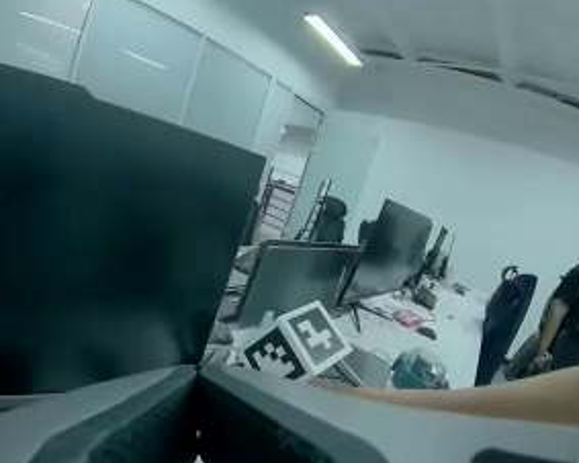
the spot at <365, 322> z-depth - 4.0 ft.
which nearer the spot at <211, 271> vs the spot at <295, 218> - The spot at <211, 271>.
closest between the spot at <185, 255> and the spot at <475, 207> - The spot at <185, 255>.
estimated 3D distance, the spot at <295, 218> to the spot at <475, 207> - 8.6 ft.
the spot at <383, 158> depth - 15.3 ft.
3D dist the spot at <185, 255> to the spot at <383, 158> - 15.5 ft.
